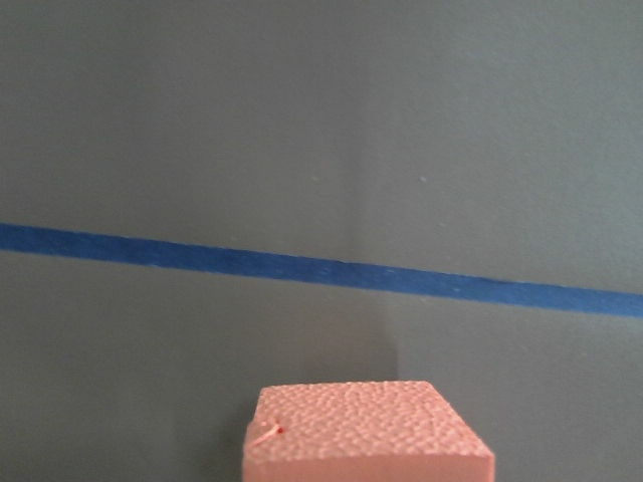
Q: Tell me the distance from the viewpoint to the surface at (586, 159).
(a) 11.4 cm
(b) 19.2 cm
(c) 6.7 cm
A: b
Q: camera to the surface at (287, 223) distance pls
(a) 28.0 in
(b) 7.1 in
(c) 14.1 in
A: b
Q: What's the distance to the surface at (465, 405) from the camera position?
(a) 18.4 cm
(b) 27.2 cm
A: a
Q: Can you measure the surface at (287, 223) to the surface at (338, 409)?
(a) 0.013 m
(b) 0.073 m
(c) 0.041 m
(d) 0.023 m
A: b
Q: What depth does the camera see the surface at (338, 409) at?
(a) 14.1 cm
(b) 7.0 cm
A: a
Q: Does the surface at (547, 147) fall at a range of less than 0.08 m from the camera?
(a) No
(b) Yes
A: a
